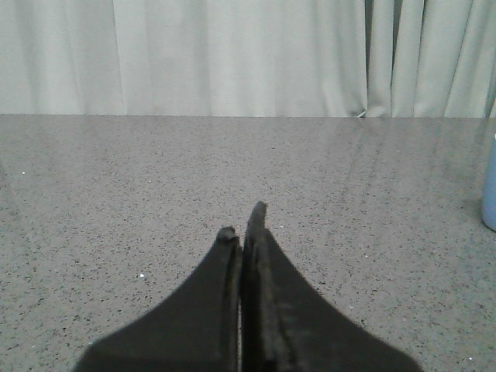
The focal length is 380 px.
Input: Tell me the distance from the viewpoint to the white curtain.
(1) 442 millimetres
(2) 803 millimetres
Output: 2
